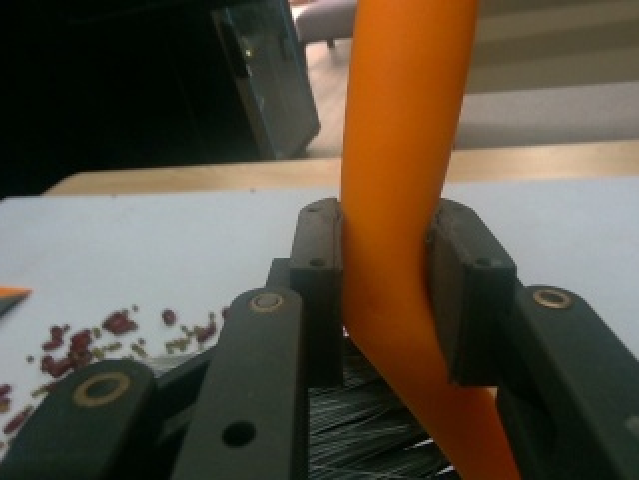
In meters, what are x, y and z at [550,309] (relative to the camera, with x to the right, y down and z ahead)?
(0.037, 0.011, 0.066)

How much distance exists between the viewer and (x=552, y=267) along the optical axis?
28.0cm

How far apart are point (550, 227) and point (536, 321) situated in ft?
0.94

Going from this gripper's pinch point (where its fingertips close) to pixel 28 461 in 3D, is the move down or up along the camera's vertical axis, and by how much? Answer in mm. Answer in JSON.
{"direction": "down", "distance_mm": 17}

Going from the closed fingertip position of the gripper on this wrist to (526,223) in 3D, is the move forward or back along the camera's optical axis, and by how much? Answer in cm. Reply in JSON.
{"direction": "forward", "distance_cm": 21.1}

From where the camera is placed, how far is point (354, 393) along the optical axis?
0.24 m

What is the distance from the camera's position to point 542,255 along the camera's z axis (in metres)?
0.29

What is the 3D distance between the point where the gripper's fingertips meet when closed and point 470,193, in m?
0.29

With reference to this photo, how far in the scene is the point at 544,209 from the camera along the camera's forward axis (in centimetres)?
33.1

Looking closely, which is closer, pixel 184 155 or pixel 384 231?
pixel 384 231

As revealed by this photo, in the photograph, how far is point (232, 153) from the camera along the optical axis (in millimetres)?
1611

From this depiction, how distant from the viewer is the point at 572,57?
4.077 feet

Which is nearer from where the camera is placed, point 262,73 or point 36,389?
point 36,389

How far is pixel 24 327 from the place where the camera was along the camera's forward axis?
376 mm

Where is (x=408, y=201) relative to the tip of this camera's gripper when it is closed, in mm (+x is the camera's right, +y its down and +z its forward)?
(1, -14, -24)

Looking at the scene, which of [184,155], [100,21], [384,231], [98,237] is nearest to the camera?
[384,231]

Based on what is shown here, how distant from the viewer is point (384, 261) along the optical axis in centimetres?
9.2

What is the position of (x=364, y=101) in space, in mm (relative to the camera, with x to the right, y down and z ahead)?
(9, -27, 85)

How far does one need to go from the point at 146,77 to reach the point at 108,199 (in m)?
1.05

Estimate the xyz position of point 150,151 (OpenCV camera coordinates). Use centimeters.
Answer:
(-58.8, -31.2, 156.5)

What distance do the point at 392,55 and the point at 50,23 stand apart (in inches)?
62.68

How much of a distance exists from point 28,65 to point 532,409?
1582 millimetres

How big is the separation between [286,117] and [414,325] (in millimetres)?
1860

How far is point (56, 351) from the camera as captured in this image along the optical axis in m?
0.34

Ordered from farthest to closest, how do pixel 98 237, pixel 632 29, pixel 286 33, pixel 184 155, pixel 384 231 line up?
pixel 286 33 > pixel 184 155 > pixel 632 29 > pixel 98 237 > pixel 384 231

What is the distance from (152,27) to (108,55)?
6.64 inches
